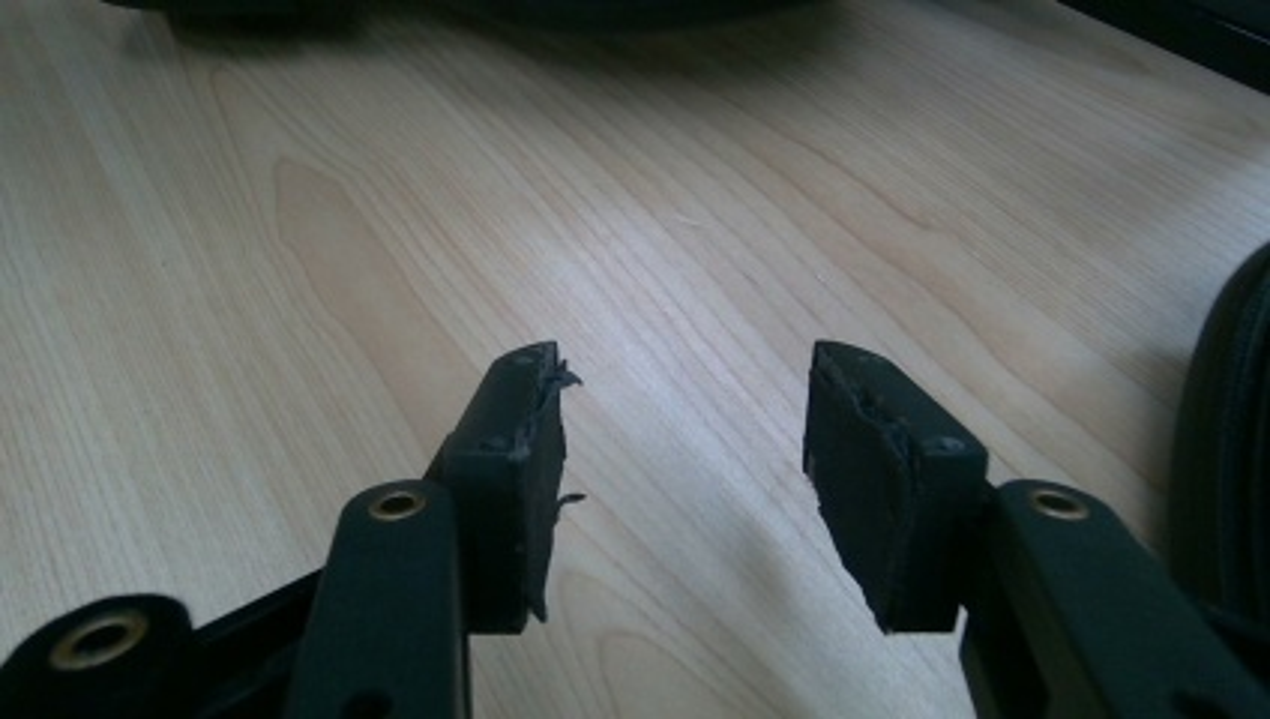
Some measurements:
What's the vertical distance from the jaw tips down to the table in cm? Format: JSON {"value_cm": 4.0}
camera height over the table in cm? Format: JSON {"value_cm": 14.4}
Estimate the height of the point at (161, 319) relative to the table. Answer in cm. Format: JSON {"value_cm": 0.0}
